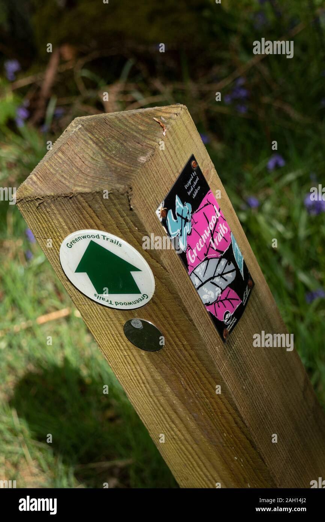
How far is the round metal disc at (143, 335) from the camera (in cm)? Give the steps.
Edges: (126, 321), (161, 349)
Actual size ≈ 9.3 cm
Size in the image = √((161 − 126)² + (349 − 321)²) = 45 px
Focal length ≈ 510 px
Distance = focal length × actual size / size in the image = 510 × 9.3 / 45 = 105.4 cm
